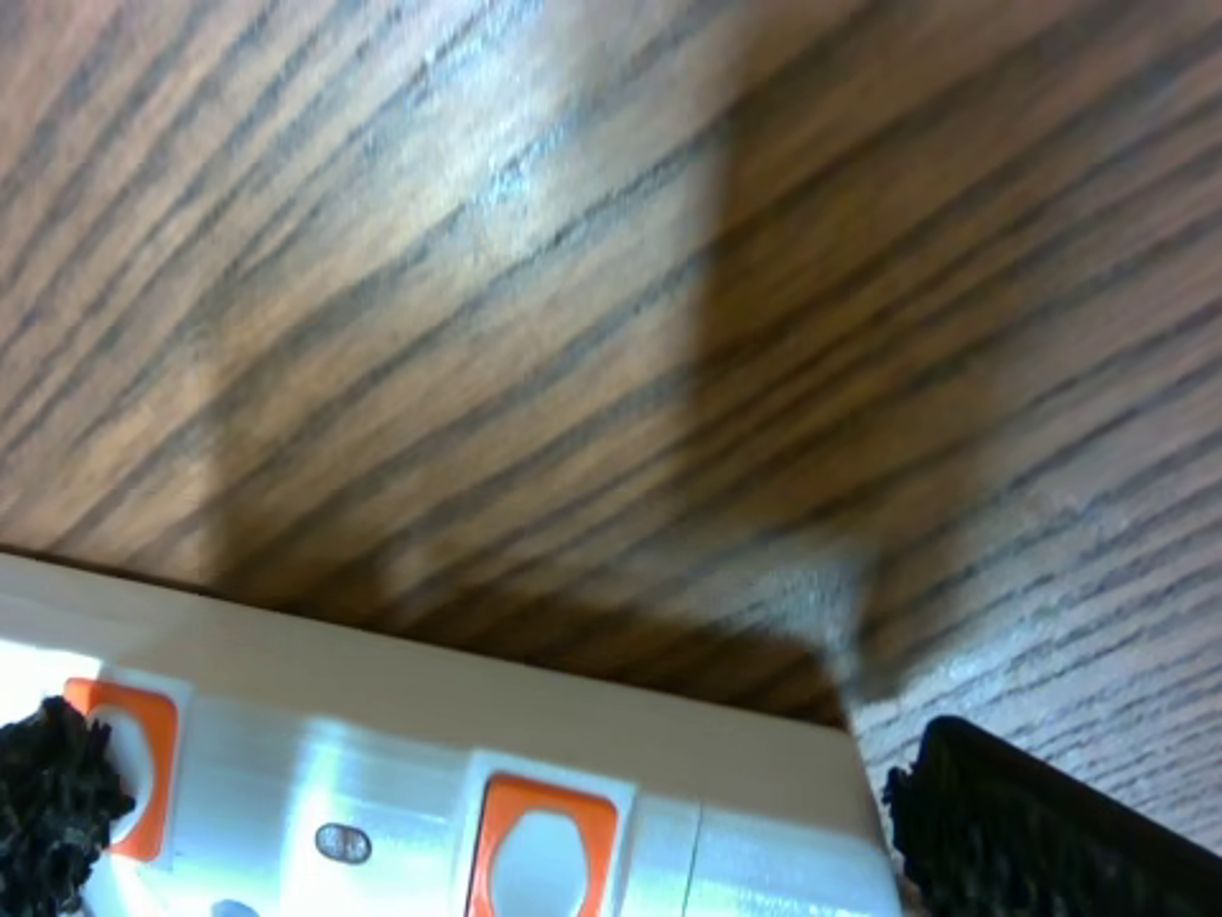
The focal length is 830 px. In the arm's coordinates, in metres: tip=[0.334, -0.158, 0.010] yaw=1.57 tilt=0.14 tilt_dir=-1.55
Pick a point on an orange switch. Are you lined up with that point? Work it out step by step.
Orange switch: pixel (543, 852)
Where the gripper would land: (516, 757)
Gap right in the image ~ 0.004 m
Gap up in the image ~ -0.008 m
Image right, in the arm's axes = (cos(yaw), sin(yaw)) = (cos(1.57), sin(1.57)) = (0.001, 1.000)
Image up, in the arm's axes = (-sin(yaw), cos(yaw)) = (-1.000, 0.001)
Move = gap right * image right + gap up * image up = 0.004 * (0.001, 1.000) + (-0.008) * (-1.000, 0.001) = (0.008, 0.004) m
Target = tip + move = (0.334, -0.158) + (0.008, 0.004) = (0.342, -0.154) m
Distance to move = sqrt(0.008**2 + 0.004**2) = 0.009 m
Lined up (within 0.02 m)? 0.009 < 0.02, so yes
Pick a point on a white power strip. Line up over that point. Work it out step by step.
White power strip: pixel (375, 775)
Where the gripper would land: (516, 757)
Gap right in the image ~ -0.016 m
Gap up in the image ~ -0.002 m
Image right, in the arm's axes = (cos(yaw), sin(yaw)) = (cos(1.57), sin(1.57)) = (0.001, 1.000)
Image up, in the arm's axes = (-sin(yaw), cos(yaw)) = (-1.000, 0.001)
Move = gap right * image right + gap up * image up = -0.016 * (0.001, 1.000) + (-0.002) * (-1.000, 0.001) = (0.002, -0.016) m
Target = tip + move = (0.334, -0.158) + (0.002, -0.016) = (0.336, -0.174) m
Distance to move = sqrt(0.002**2 + (-0.016)**2) = 0.016 m
Lined up already (within 0.02 m)? 0.016 < 0.02, so yes
